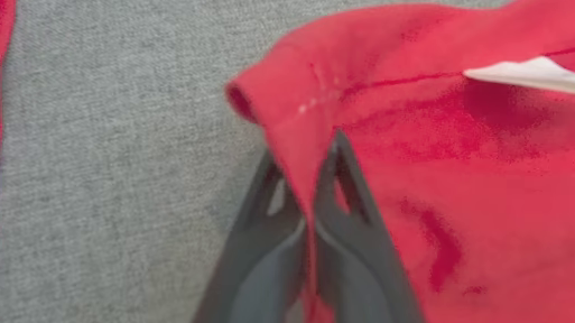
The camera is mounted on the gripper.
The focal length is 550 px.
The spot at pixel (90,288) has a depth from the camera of 0.14 m.
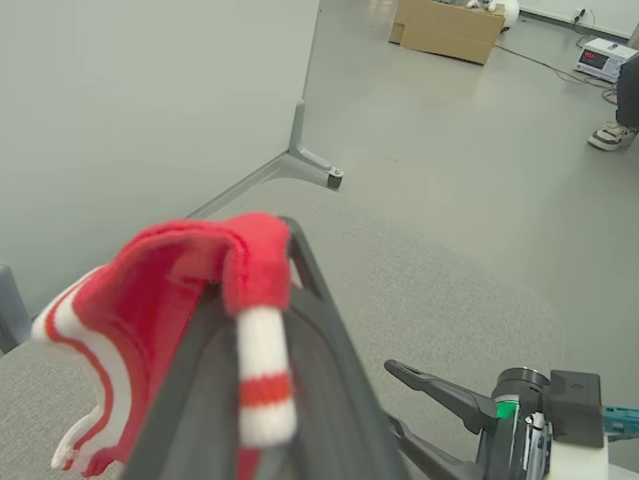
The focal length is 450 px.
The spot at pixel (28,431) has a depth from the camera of 0.39 m.
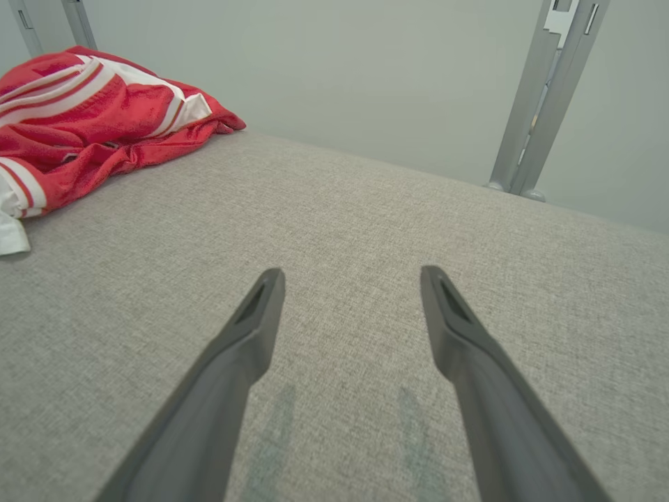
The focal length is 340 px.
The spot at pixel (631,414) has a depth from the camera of 0.13 m.
